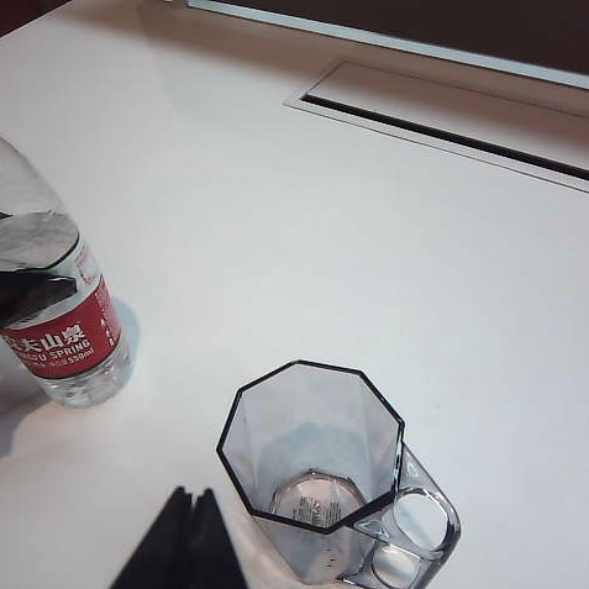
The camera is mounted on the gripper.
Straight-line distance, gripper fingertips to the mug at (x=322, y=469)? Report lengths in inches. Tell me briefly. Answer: Right now, the mug at (x=322, y=469) is 10 in from the gripper tips.
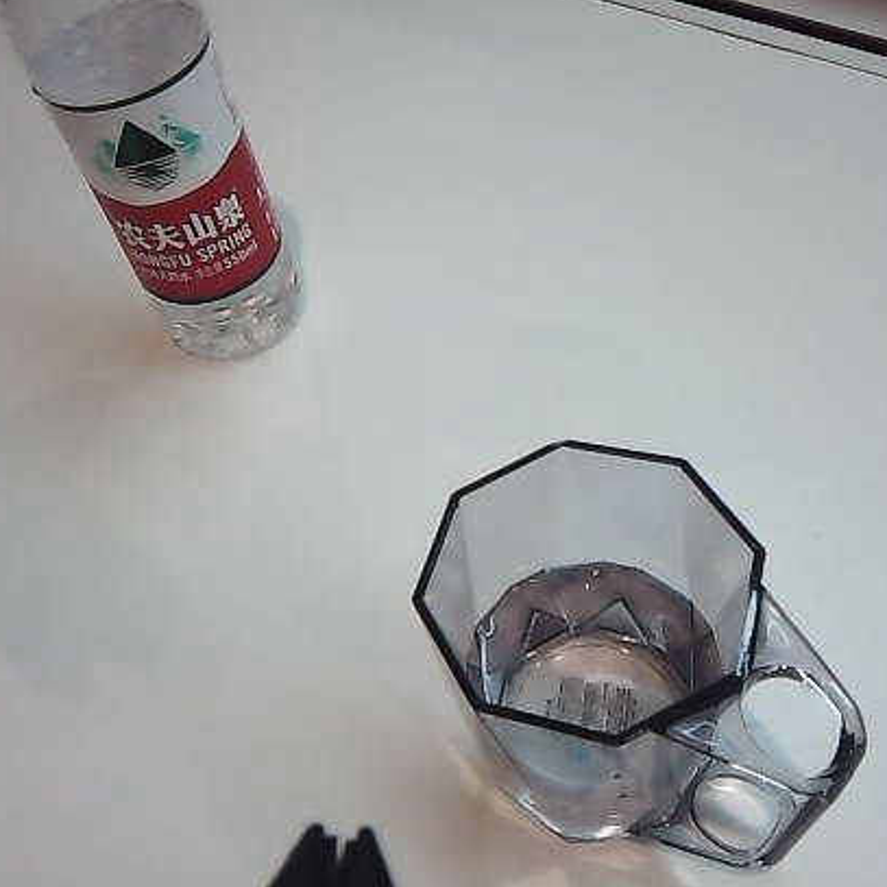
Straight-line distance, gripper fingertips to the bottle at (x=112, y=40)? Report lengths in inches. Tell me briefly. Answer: Right now, the bottle at (x=112, y=40) is 12 in from the gripper tips.
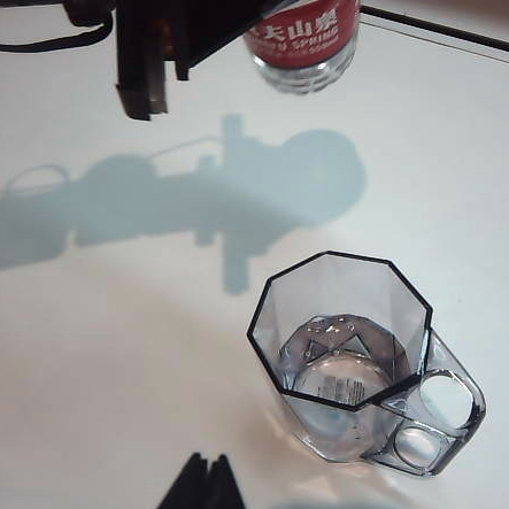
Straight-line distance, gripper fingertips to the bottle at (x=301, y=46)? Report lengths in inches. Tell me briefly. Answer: Right now, the bottle at (x=301, y=46) is 8 in from the gripper tips.
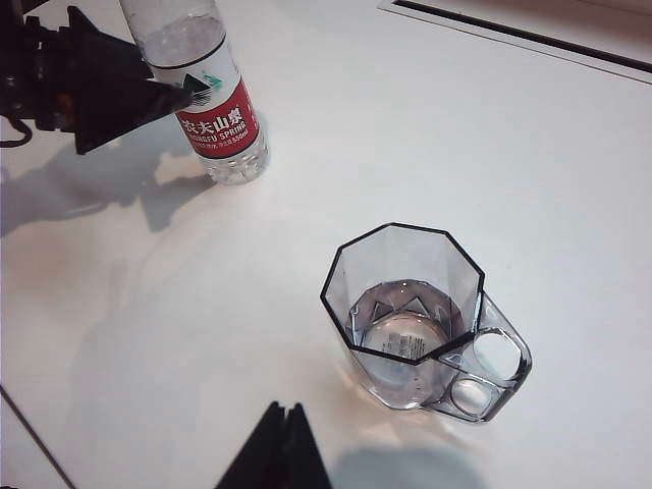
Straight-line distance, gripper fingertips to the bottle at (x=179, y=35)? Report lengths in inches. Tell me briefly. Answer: Right now, the bottle at (x=179, y=35) is 12 in from the gripper tips.
